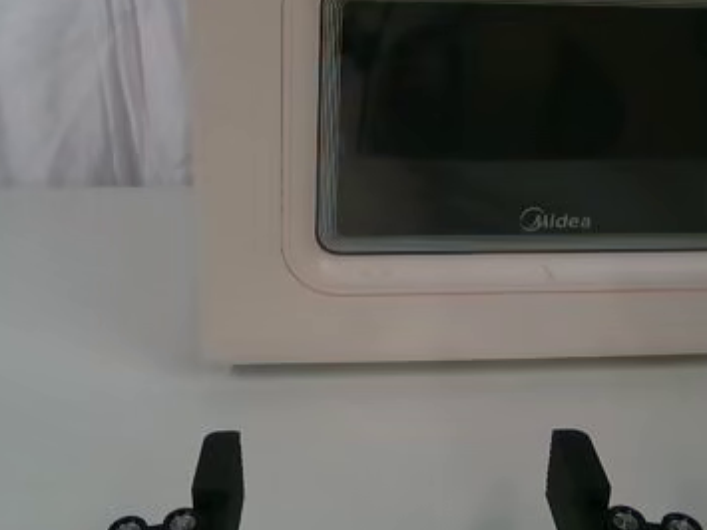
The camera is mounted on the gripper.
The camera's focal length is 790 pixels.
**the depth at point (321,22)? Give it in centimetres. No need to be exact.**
The camera is 31 centimeters from point (321,22).

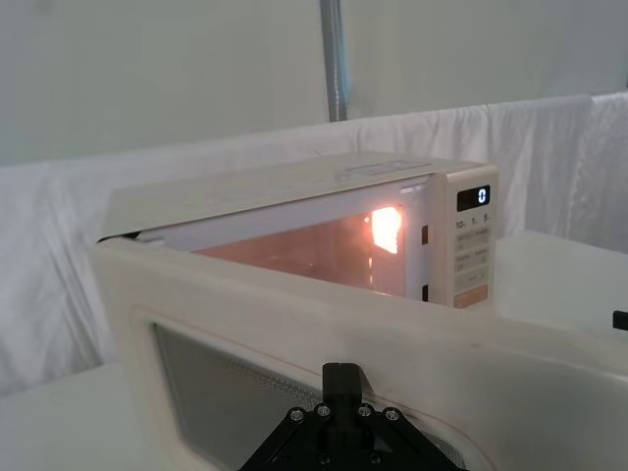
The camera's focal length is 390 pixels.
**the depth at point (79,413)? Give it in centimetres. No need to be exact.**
The camera is 48 centimeters from point (79,413).

